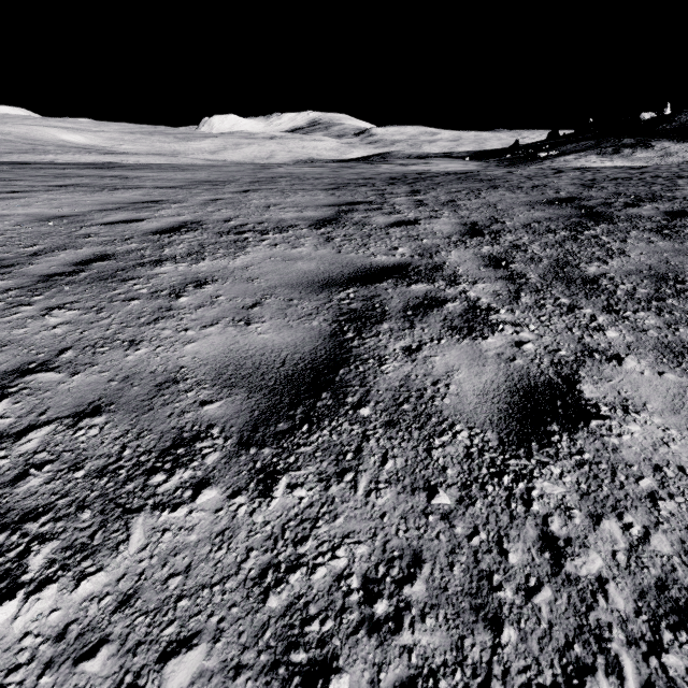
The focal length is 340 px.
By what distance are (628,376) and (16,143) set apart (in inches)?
4067

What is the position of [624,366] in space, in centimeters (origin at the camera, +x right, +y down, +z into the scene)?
(159, 13, 195)

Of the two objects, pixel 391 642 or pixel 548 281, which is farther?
pixel 548 281

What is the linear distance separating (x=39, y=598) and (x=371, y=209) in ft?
20.5

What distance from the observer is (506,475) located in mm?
1303

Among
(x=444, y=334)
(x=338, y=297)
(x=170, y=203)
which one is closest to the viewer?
(x=444, y=334)

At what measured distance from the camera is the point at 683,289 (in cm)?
285

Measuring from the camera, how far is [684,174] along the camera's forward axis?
11359 mm

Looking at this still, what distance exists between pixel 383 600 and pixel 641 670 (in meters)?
0.62

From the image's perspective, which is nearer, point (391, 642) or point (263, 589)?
point (391, 642)

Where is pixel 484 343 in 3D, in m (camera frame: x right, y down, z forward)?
(0.88, 0.00, 2.15)

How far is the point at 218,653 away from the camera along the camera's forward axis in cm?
84

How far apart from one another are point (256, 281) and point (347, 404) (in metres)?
1.80

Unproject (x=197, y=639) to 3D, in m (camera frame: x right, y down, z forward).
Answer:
(-0.37, 0.74, 0.87)

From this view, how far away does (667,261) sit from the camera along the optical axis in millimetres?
3420

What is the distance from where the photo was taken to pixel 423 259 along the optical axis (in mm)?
3615

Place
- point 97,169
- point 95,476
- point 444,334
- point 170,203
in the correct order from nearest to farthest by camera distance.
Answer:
point 95,476
point 444,334
point 170,203
point 97,169

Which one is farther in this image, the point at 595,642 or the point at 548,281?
the point at 548,281

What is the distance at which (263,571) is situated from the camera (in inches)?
39.5

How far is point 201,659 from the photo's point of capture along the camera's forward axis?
0.83 meters

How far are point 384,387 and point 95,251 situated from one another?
3.76m

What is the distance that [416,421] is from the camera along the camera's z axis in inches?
60.7

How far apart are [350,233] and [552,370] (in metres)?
3.28
